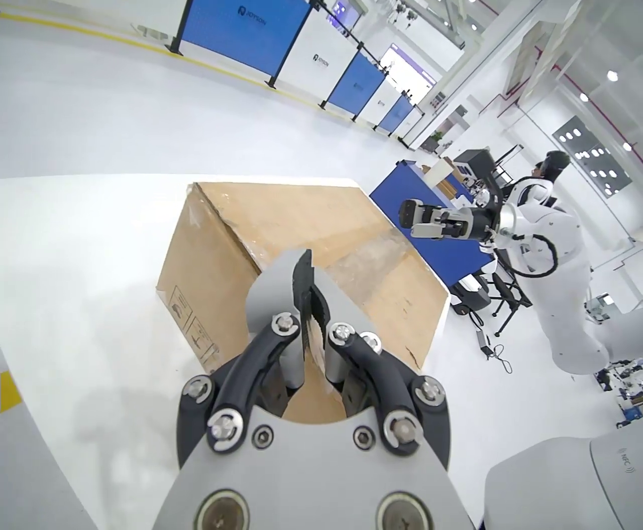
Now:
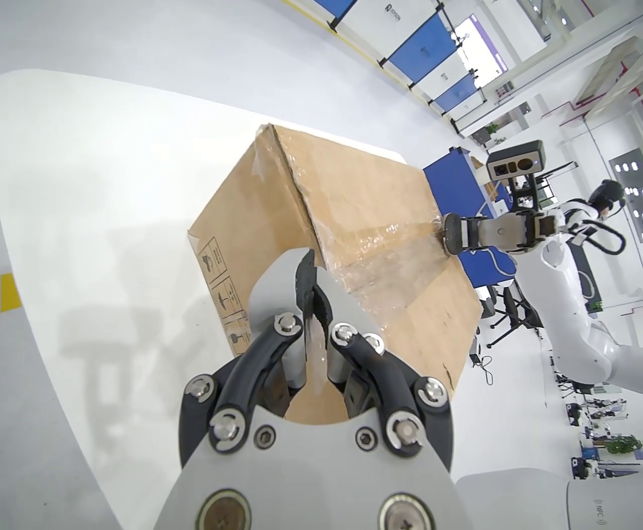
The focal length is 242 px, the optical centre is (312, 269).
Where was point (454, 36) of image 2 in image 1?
[380, 67]
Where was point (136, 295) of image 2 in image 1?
[117, 354]
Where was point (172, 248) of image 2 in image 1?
[144, 306]
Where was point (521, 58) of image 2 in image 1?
[445, 69]
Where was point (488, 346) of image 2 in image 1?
[496, 335]
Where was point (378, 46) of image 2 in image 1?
[315, 92]
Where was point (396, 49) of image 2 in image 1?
[332, 91]
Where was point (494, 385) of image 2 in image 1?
[514, 372]
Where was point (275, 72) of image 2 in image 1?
[227, 134]
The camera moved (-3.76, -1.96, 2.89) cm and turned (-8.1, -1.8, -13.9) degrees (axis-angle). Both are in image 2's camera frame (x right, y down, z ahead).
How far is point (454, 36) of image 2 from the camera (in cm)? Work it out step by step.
Same point in image 1: (380, 67)
Lens distortion: too large to triangulate
Depth by eye ≈ 374.5 cm
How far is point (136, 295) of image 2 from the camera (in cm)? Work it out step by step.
Same point in image 1: (117, 354)
Lens distortion: too large to triangulate
Depth by eye ≈ 20.5 cm
